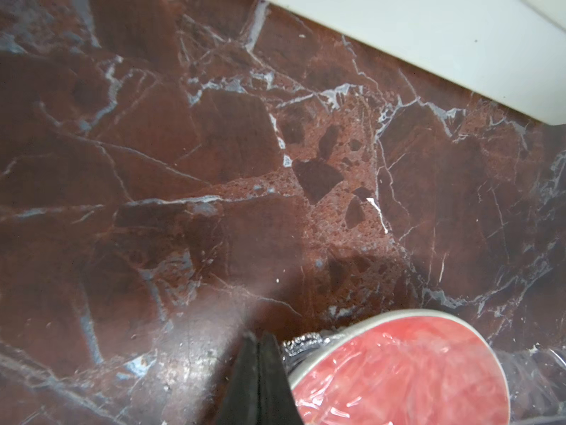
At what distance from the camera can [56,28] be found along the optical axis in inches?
3.39

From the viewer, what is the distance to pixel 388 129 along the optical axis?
157mm

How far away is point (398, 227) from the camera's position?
0.546ft

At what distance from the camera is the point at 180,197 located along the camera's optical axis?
110mm

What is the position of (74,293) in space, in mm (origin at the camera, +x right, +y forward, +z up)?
(-91, 95, -33)

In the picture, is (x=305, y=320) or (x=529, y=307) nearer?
(x=305, y=320)

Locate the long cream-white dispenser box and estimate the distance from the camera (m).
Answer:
(454, 48), 0.137 m

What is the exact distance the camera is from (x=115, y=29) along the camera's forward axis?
3.71 inches

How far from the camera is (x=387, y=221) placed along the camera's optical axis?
0.533ft

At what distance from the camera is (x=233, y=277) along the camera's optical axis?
0.405ft

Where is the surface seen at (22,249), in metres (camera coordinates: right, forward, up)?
(-0.107, 0.087, -0.014)

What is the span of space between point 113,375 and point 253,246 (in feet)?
0.28

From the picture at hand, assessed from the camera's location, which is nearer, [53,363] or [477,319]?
[53,363]

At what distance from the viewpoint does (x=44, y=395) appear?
0.09 m

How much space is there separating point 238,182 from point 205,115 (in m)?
0.03

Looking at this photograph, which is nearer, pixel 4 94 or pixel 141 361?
pixel 4 94

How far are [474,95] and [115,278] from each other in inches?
9.94

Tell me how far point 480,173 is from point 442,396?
149 mm
